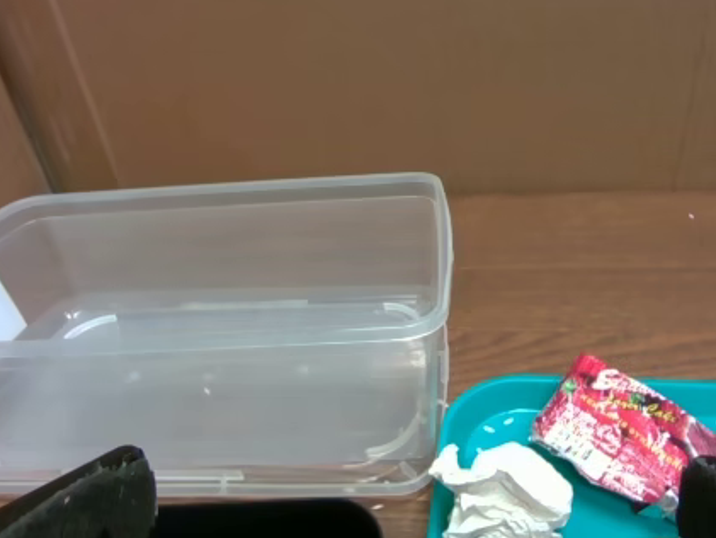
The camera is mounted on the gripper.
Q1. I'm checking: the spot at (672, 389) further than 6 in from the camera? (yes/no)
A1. Yes

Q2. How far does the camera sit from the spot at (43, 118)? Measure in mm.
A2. The camera is 711 mm from the spot at (43, 118).

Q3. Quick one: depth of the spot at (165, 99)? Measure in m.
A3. It's about 0.652 m away.

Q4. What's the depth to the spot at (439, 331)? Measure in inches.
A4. It's 9.5 in away.

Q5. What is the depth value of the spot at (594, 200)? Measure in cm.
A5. About 56.4 cm from the camera.

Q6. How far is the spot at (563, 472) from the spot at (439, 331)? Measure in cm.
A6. Somewhere around 11.2 cm.

